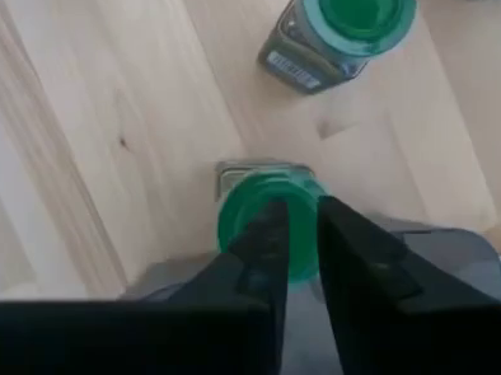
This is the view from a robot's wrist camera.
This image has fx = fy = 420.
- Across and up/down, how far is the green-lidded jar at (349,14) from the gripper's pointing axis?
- 0.7 inches right; 1.9 inches up
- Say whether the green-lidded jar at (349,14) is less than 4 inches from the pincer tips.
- yes
